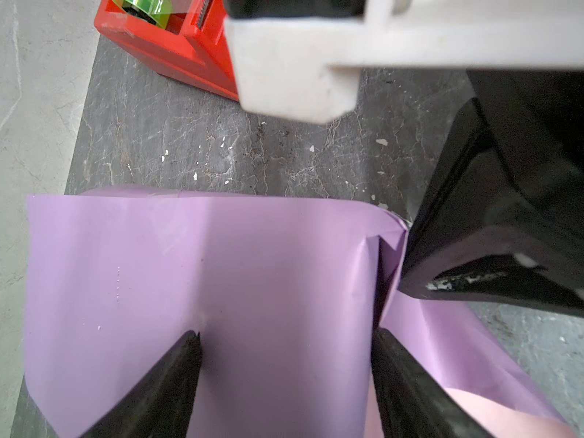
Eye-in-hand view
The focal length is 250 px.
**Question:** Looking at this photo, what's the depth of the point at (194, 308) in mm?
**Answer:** 94 millimeters

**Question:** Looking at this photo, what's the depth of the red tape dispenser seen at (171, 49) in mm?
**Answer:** 166 millimeters

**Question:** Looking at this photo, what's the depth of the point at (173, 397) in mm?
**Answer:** 75 millimeters

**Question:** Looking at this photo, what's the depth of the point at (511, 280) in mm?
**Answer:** 92 millimeters

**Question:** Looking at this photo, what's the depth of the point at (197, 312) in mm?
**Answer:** 93 millimeters

